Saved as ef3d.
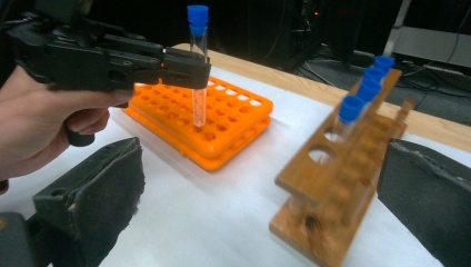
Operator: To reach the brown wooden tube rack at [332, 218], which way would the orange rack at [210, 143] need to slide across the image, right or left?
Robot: right
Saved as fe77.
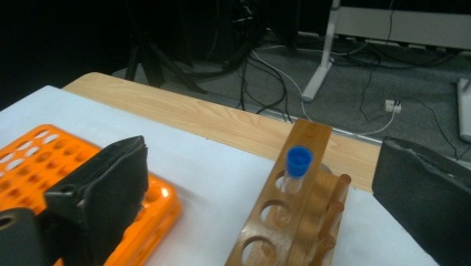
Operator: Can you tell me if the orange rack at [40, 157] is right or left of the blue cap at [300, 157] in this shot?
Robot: left
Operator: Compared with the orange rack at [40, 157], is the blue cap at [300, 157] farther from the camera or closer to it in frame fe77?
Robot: closer
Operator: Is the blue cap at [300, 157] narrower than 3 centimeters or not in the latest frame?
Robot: yes
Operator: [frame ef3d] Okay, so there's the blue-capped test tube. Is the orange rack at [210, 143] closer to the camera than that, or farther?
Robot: farther
